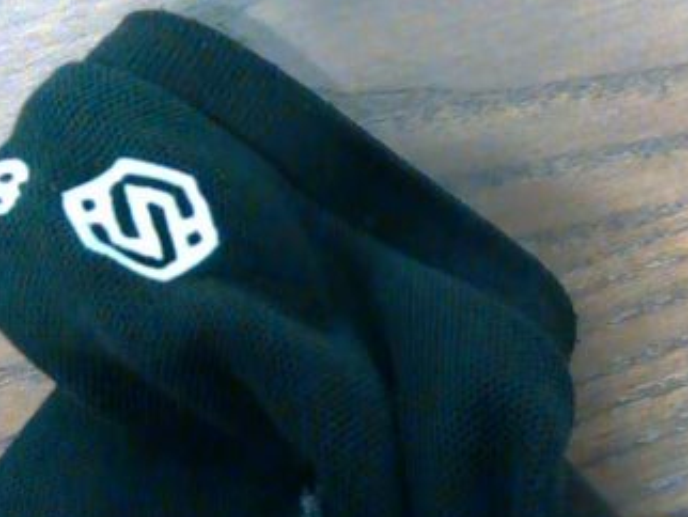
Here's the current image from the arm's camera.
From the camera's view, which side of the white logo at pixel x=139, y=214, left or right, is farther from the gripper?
left

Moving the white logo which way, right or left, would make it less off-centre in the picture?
right

